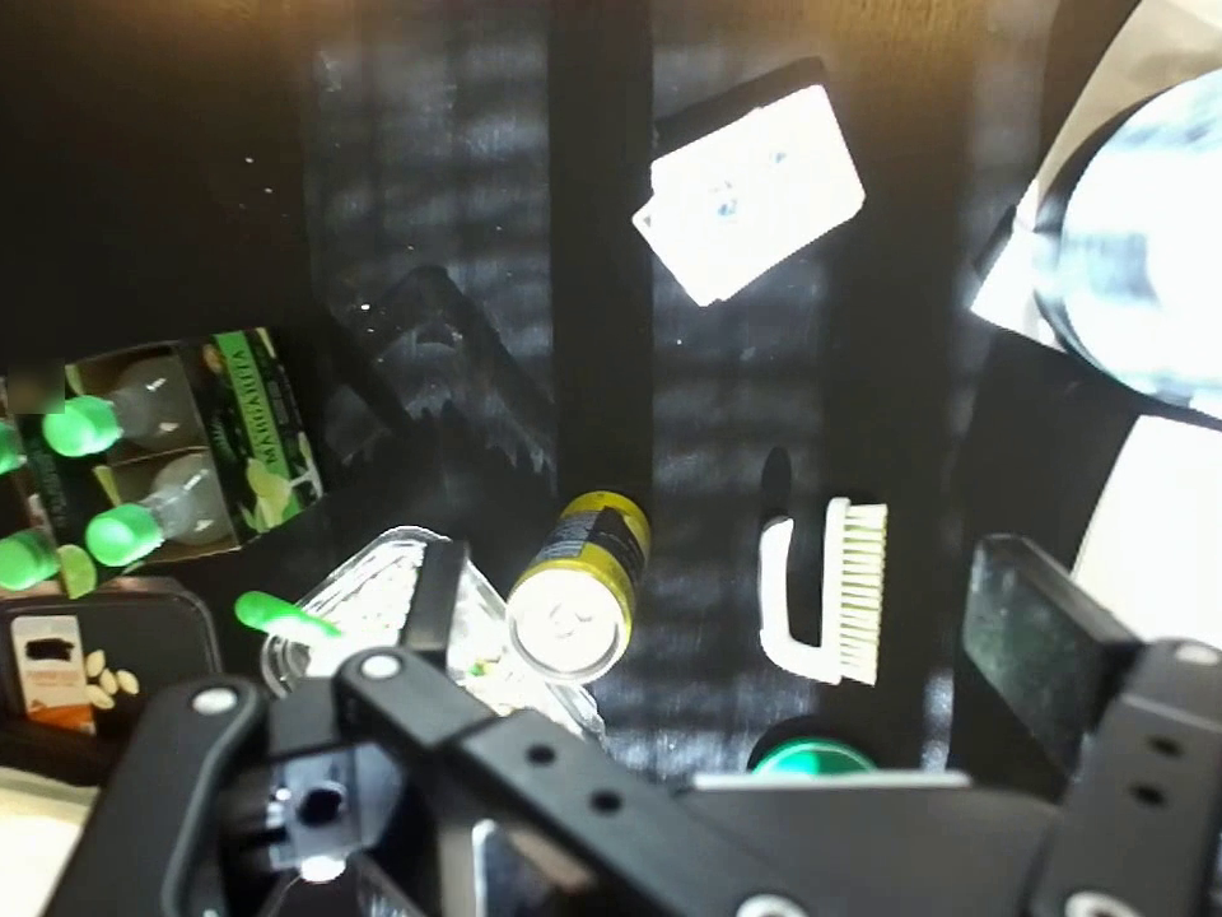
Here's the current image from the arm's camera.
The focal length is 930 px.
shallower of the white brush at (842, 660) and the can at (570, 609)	the can
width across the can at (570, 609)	2 in
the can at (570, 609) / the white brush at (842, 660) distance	7 in
